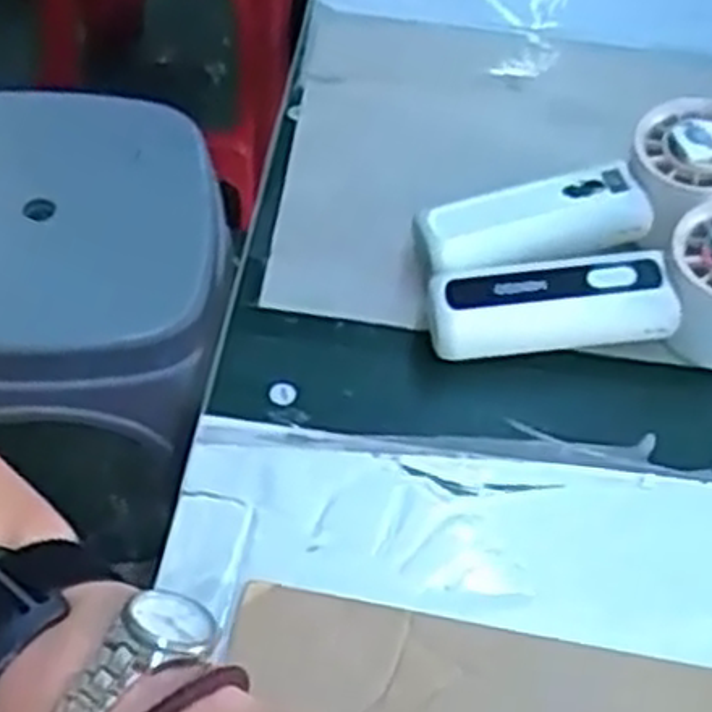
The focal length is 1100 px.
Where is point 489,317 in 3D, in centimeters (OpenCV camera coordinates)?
(5.6, -1.6, 46.3)

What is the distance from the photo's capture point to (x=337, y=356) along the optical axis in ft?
1.580

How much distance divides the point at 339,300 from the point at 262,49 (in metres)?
1.042

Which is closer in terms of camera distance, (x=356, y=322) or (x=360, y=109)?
(x=356, y=322)

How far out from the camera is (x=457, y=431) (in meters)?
0.458

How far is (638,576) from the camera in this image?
0.422 m

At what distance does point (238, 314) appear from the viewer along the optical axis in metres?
0.490

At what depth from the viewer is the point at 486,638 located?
39.8 centimetres

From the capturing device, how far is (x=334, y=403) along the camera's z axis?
46.5 centimetres

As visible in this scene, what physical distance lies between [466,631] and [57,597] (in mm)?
157

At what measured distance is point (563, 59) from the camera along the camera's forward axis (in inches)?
24.35

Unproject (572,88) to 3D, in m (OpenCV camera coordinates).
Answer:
(0.116, -0.143, 0.602)

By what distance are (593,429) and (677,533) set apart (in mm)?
56

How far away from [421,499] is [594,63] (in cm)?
29.6

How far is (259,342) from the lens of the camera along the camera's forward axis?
48.3 centimetres

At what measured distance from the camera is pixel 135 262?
0.863 metres

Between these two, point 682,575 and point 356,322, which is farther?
point 356,322

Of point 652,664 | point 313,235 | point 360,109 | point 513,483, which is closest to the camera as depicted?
point 652,664

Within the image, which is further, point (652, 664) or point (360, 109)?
point (360, 109)

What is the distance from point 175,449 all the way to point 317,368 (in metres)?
0.455

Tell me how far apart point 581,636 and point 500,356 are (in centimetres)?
12.9

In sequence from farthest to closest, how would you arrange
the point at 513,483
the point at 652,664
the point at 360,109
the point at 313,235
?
the point at 360,109 > the point at 313,235 > the point at 513,483 > the point at 652,664

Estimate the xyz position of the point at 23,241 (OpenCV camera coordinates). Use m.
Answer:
(-0.260, -0.088, 0.872)
